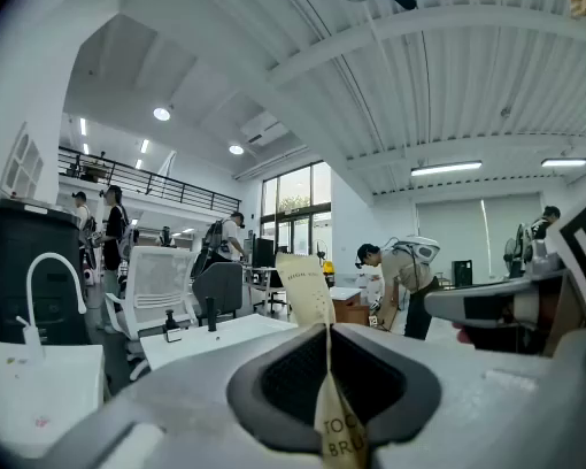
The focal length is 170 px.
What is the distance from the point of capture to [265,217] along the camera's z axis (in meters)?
6.589

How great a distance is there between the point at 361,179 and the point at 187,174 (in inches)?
230.20

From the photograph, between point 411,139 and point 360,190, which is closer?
point 411,139

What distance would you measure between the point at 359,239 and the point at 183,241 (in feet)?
19.510

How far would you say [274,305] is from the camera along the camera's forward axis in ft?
9.883

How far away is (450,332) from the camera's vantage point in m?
1.666

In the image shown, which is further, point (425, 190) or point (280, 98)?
point (425, 190)

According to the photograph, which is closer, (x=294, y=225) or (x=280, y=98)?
(x=280, y=98)

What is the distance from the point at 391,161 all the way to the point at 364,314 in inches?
86.45

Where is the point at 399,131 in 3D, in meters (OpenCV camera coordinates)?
(1.364, -1.392, 1.813)

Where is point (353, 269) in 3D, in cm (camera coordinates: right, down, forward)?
(153.7, 91.6, 420.1)

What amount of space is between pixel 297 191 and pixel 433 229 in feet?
14.572

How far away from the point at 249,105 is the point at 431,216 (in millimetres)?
5913

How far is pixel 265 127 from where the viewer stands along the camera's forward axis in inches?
199.91

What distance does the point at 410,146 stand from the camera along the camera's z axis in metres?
2.027

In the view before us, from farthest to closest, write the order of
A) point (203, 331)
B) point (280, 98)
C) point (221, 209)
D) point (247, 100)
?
point (221, 209)
point (247, 100)
point (280, 98)
point (203, 331)

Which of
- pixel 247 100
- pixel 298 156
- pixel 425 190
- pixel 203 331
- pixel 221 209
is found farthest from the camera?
pixel 221 209

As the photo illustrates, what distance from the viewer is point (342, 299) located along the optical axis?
1.579m

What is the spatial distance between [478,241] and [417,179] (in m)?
2.078

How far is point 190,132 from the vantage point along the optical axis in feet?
17.122

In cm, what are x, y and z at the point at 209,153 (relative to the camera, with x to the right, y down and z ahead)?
(-321.6, -302.1, 603.5)

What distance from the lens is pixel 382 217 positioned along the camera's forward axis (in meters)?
3.942

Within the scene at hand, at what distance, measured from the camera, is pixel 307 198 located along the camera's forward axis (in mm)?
5702
